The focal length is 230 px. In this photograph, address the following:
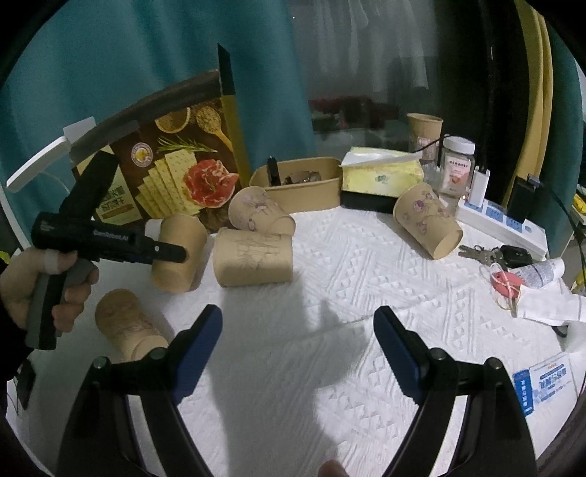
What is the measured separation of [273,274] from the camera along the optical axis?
24.2 cm

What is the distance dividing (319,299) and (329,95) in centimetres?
77.9

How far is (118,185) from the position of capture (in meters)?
0.284

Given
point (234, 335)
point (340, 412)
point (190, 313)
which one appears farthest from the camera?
point (190, 313)

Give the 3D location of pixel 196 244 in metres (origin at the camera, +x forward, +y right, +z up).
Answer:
(0.256, -0.121, 0.002)

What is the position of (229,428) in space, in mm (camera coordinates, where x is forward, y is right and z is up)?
(143, -58, -160)

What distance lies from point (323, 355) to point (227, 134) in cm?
29.4

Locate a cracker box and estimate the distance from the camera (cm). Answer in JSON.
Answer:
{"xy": [169, 176], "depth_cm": 29.5}

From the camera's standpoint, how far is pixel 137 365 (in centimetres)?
6.1

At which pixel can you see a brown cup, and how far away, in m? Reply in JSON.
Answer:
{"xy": [253, 257], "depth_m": 0.233}

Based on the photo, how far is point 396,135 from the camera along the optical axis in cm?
81.6

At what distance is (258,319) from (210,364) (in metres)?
0.072

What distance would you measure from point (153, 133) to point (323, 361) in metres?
0.361

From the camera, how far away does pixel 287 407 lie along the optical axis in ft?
0.515

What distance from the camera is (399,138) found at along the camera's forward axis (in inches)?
32.48

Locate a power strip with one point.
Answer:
(502, 224)

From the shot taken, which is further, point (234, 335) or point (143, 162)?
point (143, 162)

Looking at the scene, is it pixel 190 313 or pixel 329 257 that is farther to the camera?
pixel 329 257

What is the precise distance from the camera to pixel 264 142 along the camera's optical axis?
38.2cm

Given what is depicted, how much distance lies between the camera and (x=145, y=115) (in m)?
0.229
